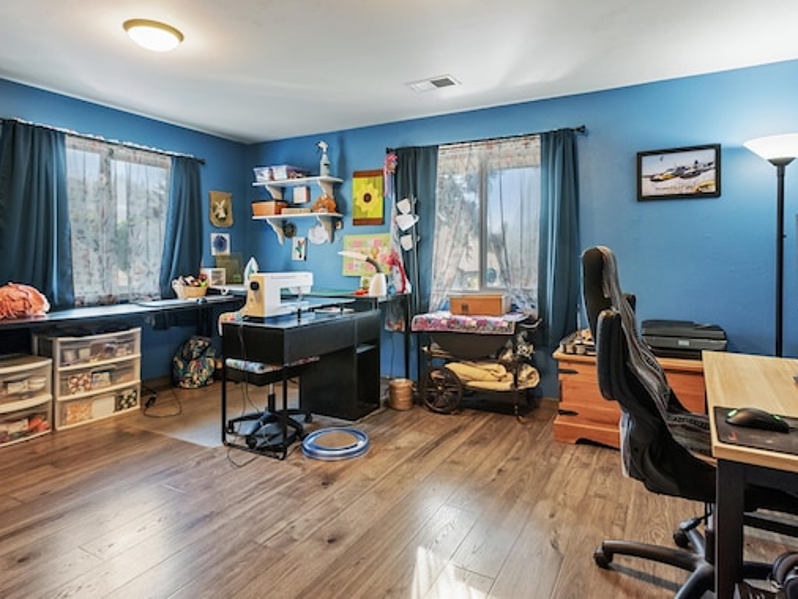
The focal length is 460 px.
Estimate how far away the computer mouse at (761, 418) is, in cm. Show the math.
Edge pixels: (725, 416), (788, 424)
Actual size: about 17.1 cm
Apparent size = sqrt((788 - 725)^2 + (424 - 416)^2) = 64 px
Distance from the camera = focal length * actual size / apparent size = 460 * 17.1 / 64 = 122.9 cm
